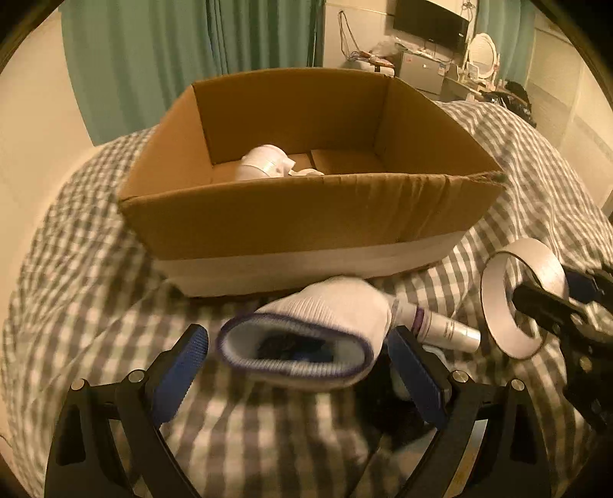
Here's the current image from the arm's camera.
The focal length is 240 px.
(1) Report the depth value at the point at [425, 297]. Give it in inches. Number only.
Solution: 6.9
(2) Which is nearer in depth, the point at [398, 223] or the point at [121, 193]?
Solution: point at [121, 193]
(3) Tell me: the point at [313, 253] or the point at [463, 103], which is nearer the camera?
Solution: point at [313, 253]
